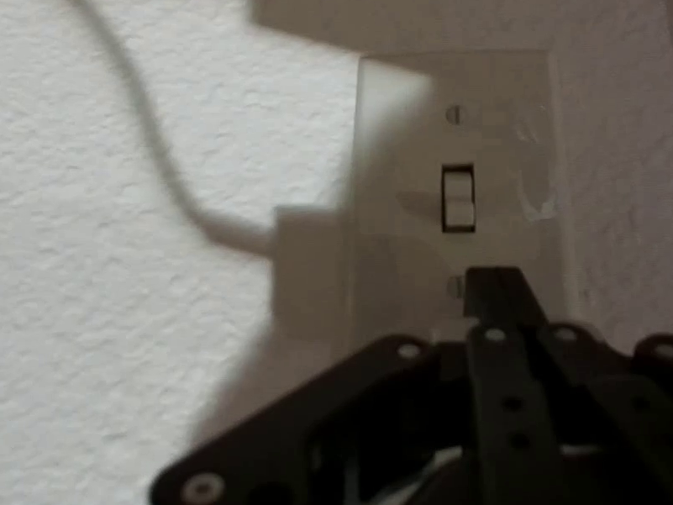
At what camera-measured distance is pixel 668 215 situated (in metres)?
0.181

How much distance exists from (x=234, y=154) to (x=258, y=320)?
60mm

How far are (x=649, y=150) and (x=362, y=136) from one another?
0.303 ft

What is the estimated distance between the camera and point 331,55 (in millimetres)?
222

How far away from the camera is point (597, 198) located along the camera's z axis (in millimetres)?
186

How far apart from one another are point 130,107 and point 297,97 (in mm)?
61

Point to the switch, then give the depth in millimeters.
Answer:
[458, 199], 190 millimeters

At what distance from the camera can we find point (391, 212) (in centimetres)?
19.4

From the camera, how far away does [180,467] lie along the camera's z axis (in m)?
0.092

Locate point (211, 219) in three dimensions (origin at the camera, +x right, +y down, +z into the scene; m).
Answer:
(-0.041, -0.011, 0.206)

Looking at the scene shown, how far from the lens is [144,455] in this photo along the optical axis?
0.182 metres

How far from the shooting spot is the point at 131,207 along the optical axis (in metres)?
0.213

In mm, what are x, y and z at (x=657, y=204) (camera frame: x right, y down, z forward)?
(99, -15, 183)

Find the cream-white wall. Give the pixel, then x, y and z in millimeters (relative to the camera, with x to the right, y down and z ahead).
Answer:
(48, 374), at (-88, 37, 196)

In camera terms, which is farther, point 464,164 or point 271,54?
point 271,54

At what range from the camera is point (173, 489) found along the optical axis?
8.7cm

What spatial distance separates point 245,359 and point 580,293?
0.101 metres

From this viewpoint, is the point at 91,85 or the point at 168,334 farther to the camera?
the point at 91,85
